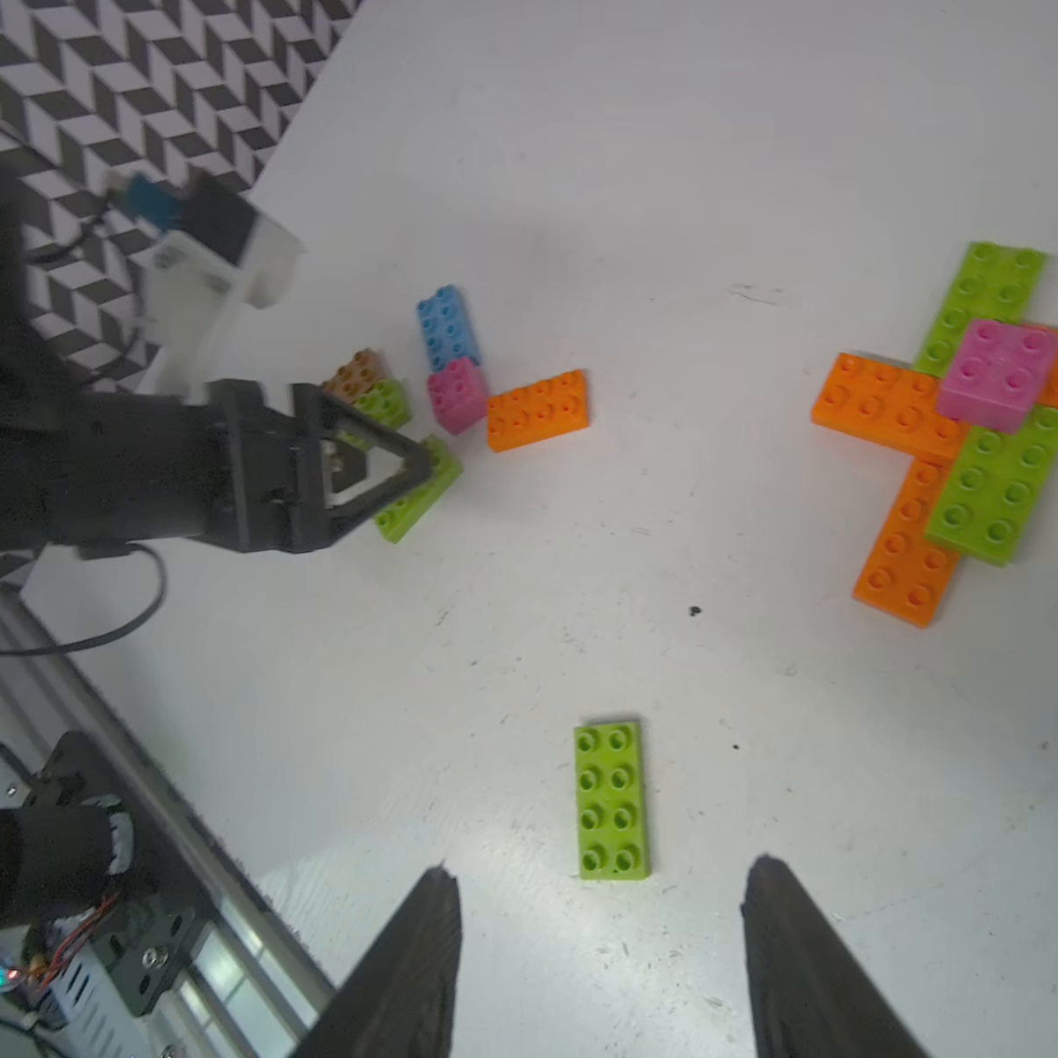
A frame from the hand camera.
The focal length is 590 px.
Looking at the picture, what's the actual width of the lone lime brick in cm? 3.1 centimetres
How far is the lone lime brick from where the picture was taken in cm? 26.2 centimetres
Camera distance of the half-built pinwheel in cm? 23.2 centimetres
